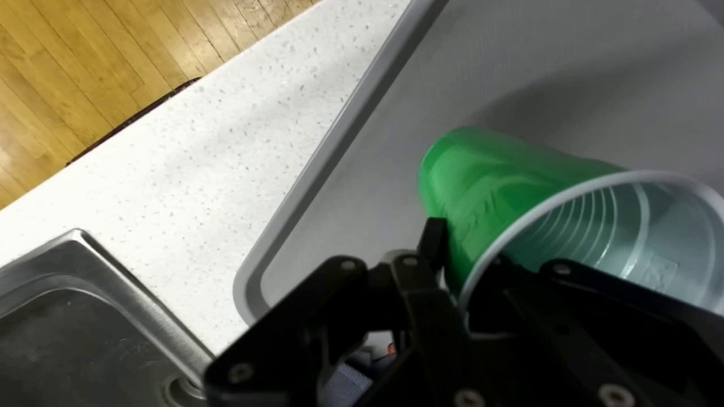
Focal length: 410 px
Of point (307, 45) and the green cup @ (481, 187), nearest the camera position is the green cup @ (481, 187).
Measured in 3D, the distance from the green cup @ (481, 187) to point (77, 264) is 37.6 cm.
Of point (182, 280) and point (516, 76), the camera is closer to point (516, 76).
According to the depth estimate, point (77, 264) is 36.9 cm from the camera.
